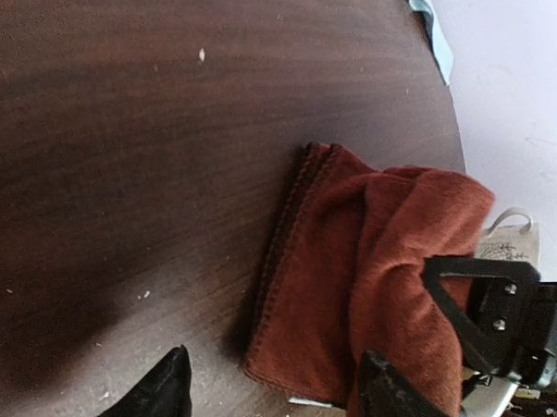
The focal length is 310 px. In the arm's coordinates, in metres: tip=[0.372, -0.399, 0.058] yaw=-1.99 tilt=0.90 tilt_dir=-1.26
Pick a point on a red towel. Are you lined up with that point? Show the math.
Red towel: at (338, 278)
Where the gripper would land if lowered vertically: (196, 331)
Error right in the picture ~ 0.061 m
Error up in the picture ~ 0.023 m
Picture right, in the arm's axes = (cos(yaw), sin(yaw)) = (cos(-1.99), sin(-1.99)) = (-0.407, -0.913)
Picture up, in the arm's axes = (-sin(yaw), cos(yaw)) = (0.913, -0.407)
Move = error right * picture right + error up * picture up = 0.061 * (-0.407, -0.913) + 0.023 * (0.913, -0.407) = (-0.004, -0.065) m
Goal = tip + move = (0.372, -0.399) + (-0.004, -0.065) = (0.368, -0.464) m
Length of the move = sqrt((-0.004)**2 + (-0.065)**2) = 0.065 m
Lined up (within 0.02 m)? 0.065 >= 0.02, so no
